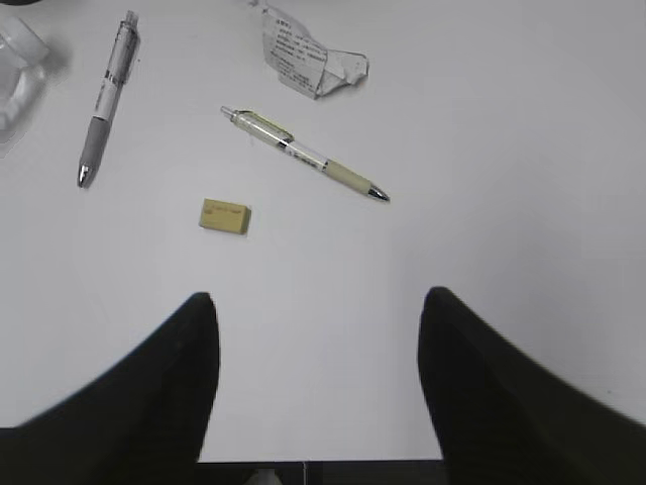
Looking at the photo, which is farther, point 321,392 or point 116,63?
point 116,63

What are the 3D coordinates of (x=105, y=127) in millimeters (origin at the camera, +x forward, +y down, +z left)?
(386, -74, 170)

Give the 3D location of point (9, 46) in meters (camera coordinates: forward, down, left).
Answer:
(0.360, -0.128, 0.228)

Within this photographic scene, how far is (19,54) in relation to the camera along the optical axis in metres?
0.365

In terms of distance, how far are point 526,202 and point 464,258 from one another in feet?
0.208

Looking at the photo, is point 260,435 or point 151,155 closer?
point 260,435

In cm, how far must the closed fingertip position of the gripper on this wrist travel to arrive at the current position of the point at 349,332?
25.0

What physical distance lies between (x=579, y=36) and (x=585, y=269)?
183mm

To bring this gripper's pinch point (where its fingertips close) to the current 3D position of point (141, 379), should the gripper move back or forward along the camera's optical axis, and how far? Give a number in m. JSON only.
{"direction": "back", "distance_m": 0.041}

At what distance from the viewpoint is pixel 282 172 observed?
15.05 inches

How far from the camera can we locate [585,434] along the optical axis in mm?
65

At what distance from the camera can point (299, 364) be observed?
1.186 ft

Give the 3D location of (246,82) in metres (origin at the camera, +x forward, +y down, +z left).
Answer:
(0.393, -0.112, 0.062)

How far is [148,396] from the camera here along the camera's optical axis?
0.251 feet

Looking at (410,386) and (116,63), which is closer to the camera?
(410,386)

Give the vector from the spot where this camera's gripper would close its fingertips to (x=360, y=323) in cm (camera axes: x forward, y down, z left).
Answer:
(24.4, 4.8, -2.8)

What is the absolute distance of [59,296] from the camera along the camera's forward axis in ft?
1.219

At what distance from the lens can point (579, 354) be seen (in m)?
0.359

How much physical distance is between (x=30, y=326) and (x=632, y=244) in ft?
1.473

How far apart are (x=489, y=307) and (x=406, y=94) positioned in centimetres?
17.4

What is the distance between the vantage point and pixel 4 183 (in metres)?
0.384

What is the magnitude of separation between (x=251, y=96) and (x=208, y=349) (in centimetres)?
31.1

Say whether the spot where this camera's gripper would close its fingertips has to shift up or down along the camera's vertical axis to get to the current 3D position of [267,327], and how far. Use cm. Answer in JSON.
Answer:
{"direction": "down", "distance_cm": 5.1}

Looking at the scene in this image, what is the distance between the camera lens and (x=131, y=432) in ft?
0.224

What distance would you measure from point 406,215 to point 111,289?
0.228m
